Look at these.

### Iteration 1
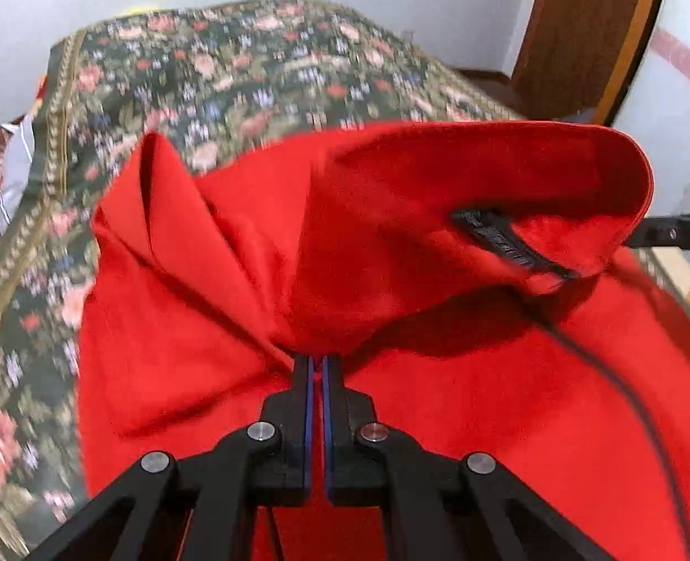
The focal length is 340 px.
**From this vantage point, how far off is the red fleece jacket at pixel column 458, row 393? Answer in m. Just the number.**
0.147

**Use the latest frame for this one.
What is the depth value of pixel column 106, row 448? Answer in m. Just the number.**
0.137


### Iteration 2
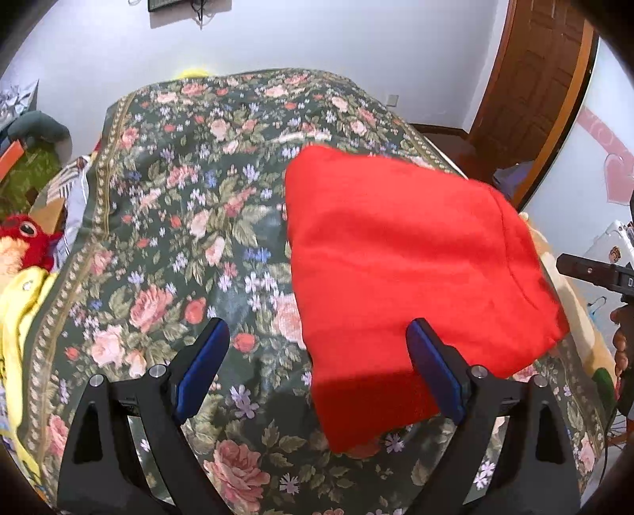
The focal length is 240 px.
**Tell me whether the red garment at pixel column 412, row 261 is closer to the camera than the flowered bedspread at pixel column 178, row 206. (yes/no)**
yes

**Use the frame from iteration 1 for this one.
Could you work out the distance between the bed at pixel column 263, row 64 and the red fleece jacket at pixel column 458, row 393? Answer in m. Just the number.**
0.497

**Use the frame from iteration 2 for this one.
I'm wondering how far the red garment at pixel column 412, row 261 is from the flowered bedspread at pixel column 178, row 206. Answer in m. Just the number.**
0.305

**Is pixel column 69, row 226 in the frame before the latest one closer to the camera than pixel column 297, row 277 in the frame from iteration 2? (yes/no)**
no

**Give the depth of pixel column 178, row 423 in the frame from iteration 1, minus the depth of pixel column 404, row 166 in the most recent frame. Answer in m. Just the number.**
-0.037

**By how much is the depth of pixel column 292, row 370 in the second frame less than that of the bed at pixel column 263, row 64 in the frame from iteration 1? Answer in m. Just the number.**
0.266

